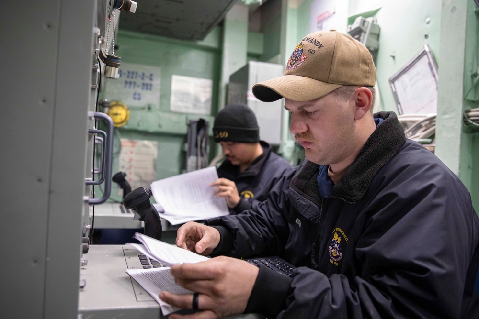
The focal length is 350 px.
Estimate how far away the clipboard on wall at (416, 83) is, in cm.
184.4
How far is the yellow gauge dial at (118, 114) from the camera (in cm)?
296.7
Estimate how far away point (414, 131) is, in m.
1.645
